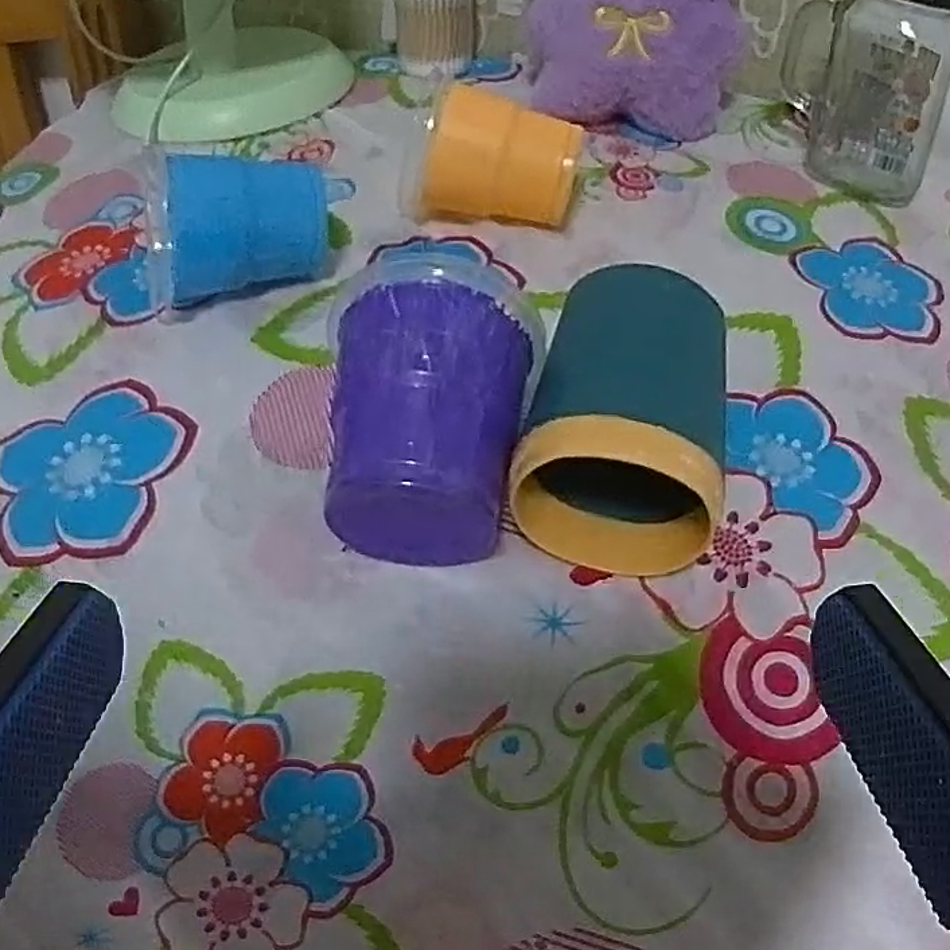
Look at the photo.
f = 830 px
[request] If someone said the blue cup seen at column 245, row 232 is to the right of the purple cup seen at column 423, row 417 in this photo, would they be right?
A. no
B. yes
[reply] A.
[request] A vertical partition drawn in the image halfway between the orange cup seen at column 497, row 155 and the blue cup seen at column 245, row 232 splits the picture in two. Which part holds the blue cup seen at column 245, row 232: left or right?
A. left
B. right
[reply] A.
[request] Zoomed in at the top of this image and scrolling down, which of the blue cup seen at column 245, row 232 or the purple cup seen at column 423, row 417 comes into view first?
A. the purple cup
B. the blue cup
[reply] B.
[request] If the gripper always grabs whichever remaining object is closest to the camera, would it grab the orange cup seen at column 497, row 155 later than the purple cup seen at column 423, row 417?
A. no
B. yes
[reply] B.
